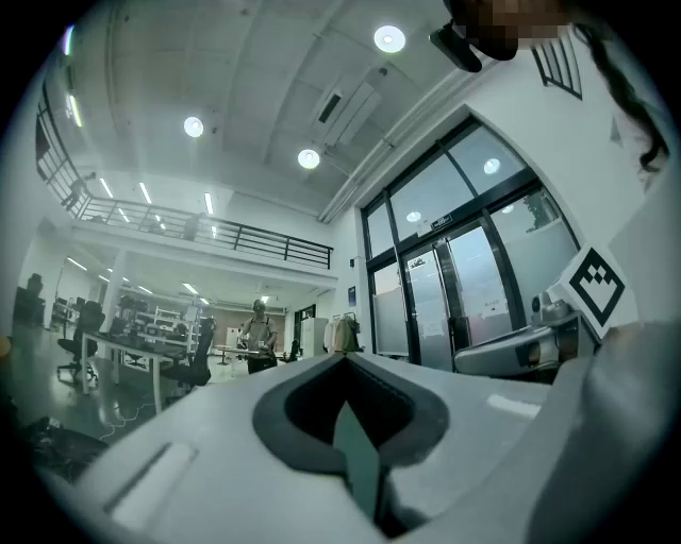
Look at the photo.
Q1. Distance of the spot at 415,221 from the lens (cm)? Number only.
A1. 269

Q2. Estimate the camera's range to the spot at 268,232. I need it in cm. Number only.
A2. 375

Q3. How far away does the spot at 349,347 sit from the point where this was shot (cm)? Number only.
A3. 267

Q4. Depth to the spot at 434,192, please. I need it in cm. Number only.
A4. 239

